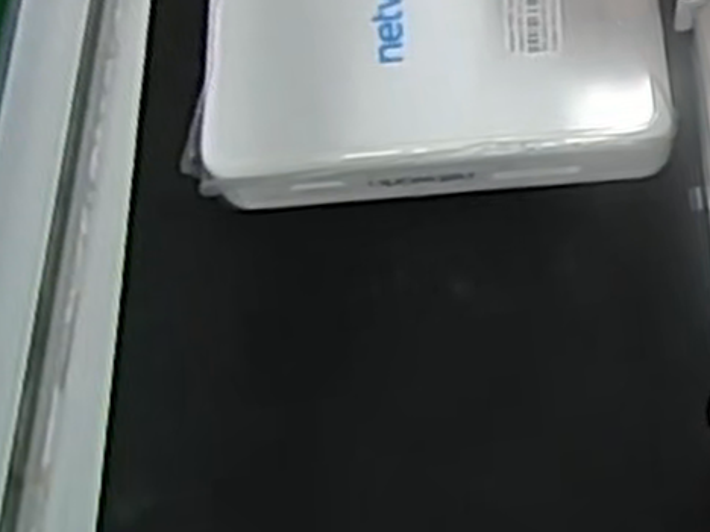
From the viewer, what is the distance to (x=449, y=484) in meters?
0.24

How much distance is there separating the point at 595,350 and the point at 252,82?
0.291 ft

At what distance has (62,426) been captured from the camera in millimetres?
282

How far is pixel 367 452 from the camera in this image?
249mm

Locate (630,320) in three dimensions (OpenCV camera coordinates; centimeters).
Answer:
(5.7, 1.2, 24.7)

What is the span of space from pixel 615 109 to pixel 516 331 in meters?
0.05

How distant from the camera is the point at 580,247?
25.3cm

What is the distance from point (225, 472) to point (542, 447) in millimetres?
60

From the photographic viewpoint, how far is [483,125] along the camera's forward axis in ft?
0.80

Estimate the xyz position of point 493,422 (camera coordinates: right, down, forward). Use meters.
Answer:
(0.028, 0.031, 0.246)

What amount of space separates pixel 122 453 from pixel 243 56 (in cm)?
8.1

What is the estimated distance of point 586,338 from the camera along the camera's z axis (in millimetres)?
248

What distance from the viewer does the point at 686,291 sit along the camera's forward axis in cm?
24.6

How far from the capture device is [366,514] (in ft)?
0.80

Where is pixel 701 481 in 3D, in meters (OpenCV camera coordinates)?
(0.067, 0.042, 0.230)

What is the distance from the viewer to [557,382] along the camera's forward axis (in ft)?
0.81
